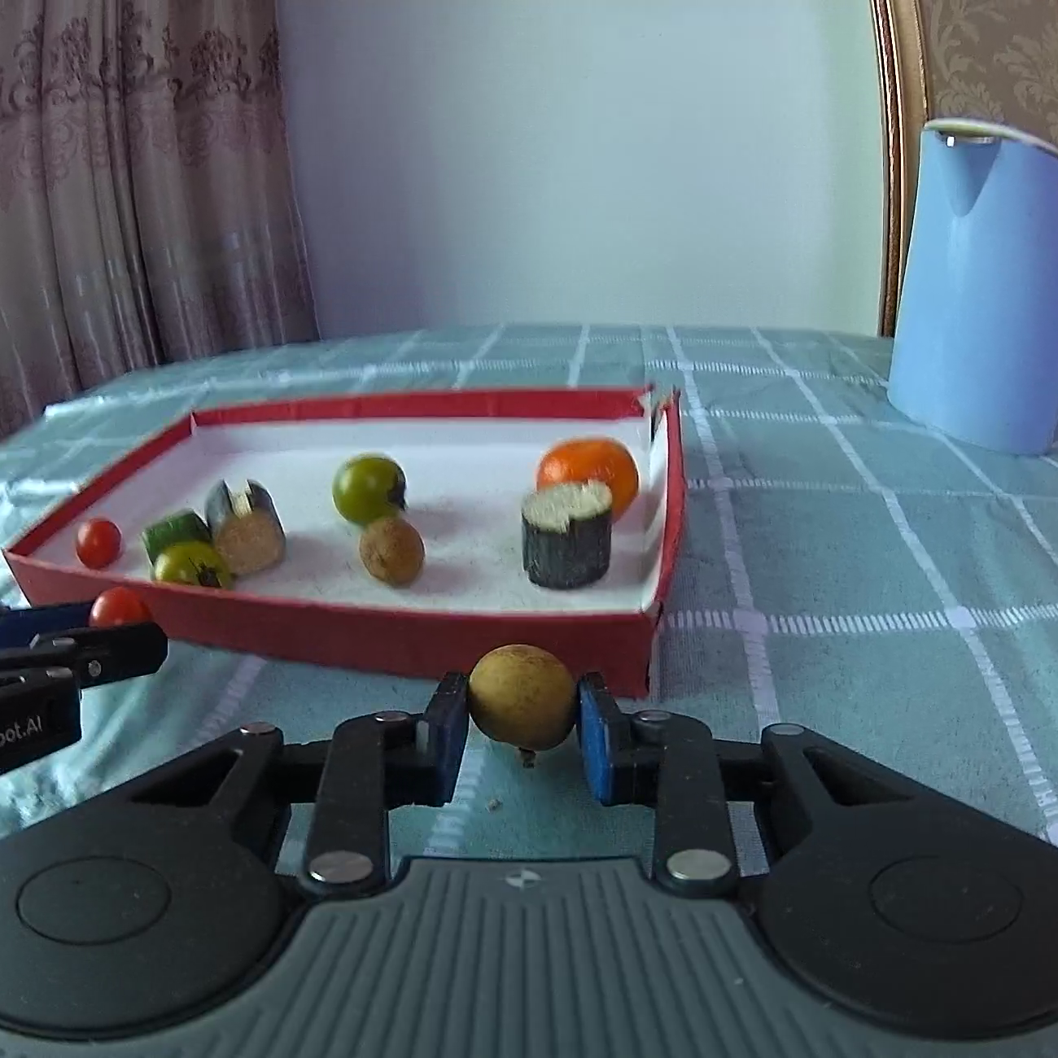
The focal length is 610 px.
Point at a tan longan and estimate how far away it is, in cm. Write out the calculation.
Location: (522, 694)
Opposite edges: (495, 741), (552, 654)
Apparent size = sqrt((552 - 495)^2 + (741 - 654)^2) = 104 px
Physical size: about 2.4 cm
Depth = focal length * physical size / apparent size = 610 * 2.4 / 104 = 14.1 cm
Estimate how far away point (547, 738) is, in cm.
13.1
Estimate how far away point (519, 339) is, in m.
0.58
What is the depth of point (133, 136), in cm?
77.0
